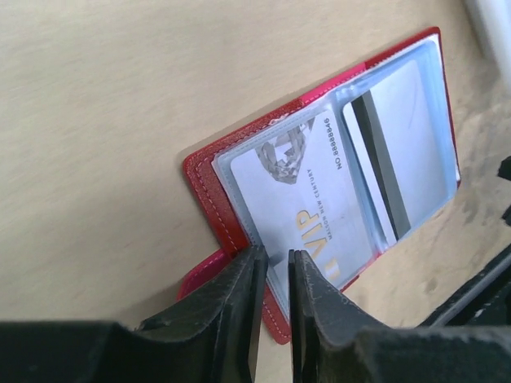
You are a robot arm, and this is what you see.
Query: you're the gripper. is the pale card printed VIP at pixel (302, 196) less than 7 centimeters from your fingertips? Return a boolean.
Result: true
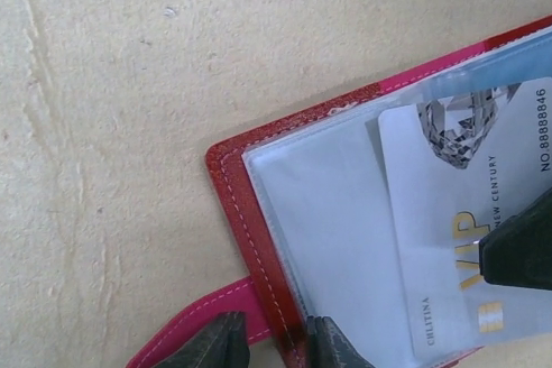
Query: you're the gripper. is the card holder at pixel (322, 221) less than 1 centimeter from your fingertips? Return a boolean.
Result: false
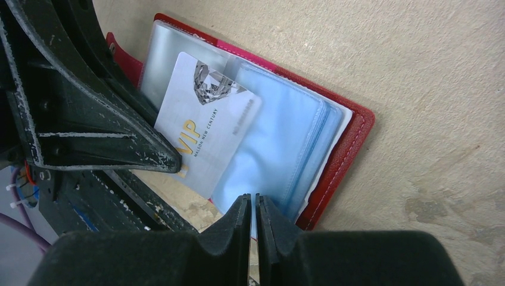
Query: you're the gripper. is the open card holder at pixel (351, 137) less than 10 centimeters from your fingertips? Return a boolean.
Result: true
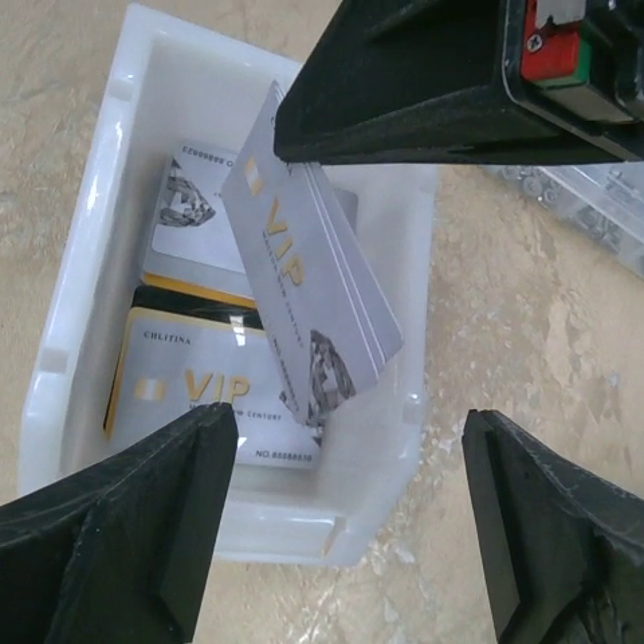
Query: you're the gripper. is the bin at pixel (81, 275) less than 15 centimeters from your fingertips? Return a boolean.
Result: true
